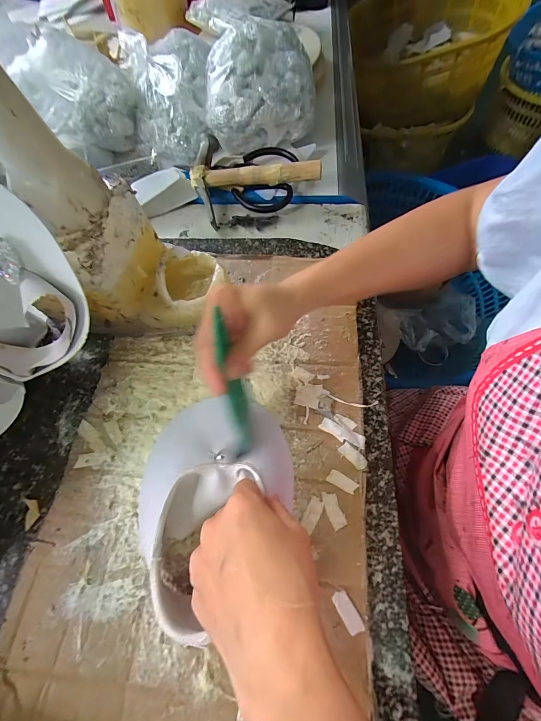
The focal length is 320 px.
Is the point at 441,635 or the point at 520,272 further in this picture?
the point at 441,635

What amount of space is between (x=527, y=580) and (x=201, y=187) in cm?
51.1

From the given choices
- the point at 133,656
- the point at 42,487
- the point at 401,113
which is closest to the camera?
the point at 133,656

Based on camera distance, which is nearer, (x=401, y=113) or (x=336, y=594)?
(x=336, y=594)

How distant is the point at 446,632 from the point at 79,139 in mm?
744

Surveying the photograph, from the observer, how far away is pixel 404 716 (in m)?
0.222

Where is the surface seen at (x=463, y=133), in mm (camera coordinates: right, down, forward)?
(821, -967, 1371)

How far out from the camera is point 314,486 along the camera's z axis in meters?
0.283

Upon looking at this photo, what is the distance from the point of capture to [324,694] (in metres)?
0.132

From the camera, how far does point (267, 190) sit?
462 mm

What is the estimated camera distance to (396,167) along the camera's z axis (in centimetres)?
139.4

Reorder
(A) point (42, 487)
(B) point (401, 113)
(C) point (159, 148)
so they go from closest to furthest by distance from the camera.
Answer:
(A) point (42, 487), (C) point (159, 148), (B) point (401, 113)

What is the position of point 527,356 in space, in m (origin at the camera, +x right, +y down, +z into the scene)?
(0.160, -0.003, 0.200)

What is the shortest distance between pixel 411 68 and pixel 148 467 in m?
1.508

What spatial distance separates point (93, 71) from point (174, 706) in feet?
2.253

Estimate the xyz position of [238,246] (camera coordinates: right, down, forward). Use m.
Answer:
(-0.042, -0.147, 0.416)

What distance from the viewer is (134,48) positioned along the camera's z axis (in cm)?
47.8

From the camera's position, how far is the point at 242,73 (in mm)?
438

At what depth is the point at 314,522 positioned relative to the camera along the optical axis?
0.879ft

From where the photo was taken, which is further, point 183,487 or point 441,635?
point 441,635

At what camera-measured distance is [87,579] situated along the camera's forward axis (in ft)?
0.847

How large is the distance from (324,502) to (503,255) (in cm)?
24.6

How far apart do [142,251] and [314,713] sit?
0.346 meters
